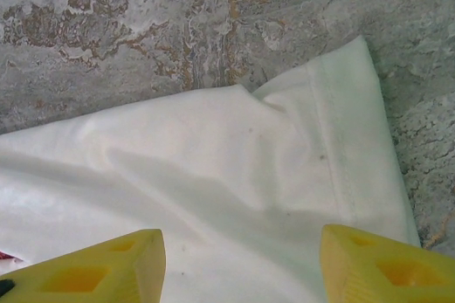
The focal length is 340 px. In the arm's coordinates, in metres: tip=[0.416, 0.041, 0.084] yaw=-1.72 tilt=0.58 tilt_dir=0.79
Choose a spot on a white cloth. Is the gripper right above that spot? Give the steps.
White cloth: pixel (240, 174)
Going straight down, the gripper lands at: (299, 188)
Offset right in the picture ≈ -0.029 m
Offset up in the picture ≈ 0.002 m
Picture right, in the arm's axes = (cos(yaw), sin(yaw)) = (cos(-1.72), sin(-1.72)) = (-0.149, -0.989)
Picture up, in the arm's axes = (-sin(yaw), cos(yaw)) = (0.989, -0.149)
Move = offset right * picture right + offset up * picture up = -0.029 * (-0.149, -0.989) + 0.002 * (0.989, -0.149) = (0.006, 0.028) m
New position = tip + move = (0.416, 0.041) + (0.006, 0.028) = (0.422, 0.069) m
Distance to move = sqrt(0.006^2 + 0.028^2) = 0.029 m
Lined up (within 0.02 m)? 0.029 >= 0.02, so no
